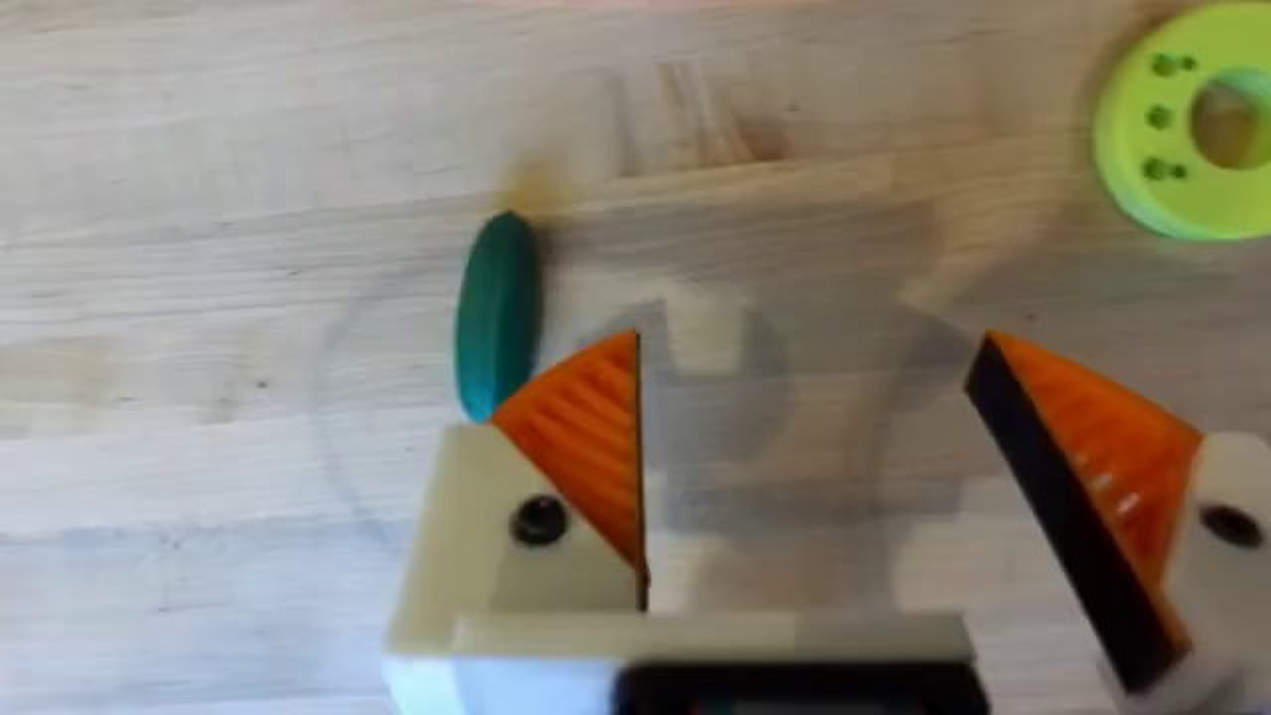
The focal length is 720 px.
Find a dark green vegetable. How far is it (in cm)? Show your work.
Position in the image: (497, 308)
Opposite edges: (455, 311), (540, 321)
Size in pixels = √((540 - 455)² + (321 - 311)²) = 86 px
Physical size ≈ 3.6 cm
Distance = focal length · physical size / size in pixels = 720 · 3.6 / 86 = 30.1 cm
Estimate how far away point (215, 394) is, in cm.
34.4
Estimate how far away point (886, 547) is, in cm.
31.8
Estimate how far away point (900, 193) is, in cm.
32.2
